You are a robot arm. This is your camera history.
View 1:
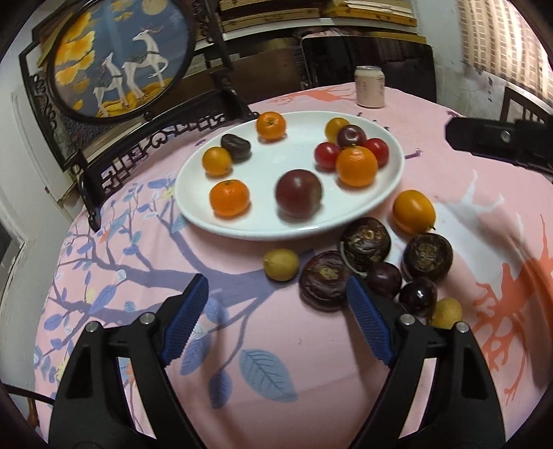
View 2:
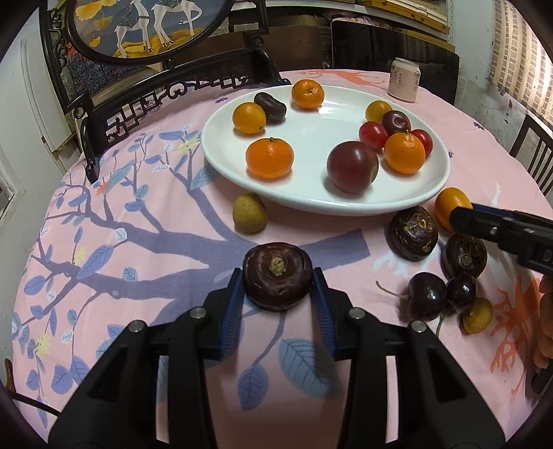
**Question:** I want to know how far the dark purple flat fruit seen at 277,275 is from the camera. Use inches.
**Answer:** 4.3 inches.

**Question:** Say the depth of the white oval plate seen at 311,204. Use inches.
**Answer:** 4.6 inches.

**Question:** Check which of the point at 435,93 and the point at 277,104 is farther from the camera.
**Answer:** The point at 435,93.

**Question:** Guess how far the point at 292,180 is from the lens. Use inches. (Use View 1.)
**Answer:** 6.4 inches.

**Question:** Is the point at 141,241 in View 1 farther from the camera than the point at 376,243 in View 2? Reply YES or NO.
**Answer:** YES.

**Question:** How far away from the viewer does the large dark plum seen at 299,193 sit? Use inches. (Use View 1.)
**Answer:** 6.3 inches.

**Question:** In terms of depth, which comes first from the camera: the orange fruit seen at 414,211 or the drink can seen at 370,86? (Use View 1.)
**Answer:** The orange fruit.

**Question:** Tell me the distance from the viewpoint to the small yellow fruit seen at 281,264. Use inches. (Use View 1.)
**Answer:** 5.5 inches.

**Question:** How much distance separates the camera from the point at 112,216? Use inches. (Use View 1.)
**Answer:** 11.2 inches.

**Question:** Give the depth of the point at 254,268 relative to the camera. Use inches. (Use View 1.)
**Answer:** 6.5 inches.

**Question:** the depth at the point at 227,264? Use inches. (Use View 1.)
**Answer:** 6.8 inches.

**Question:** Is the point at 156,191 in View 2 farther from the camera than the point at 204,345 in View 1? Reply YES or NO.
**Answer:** YES.

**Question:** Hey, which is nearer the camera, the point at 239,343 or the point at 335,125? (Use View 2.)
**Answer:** The point at 239,343.

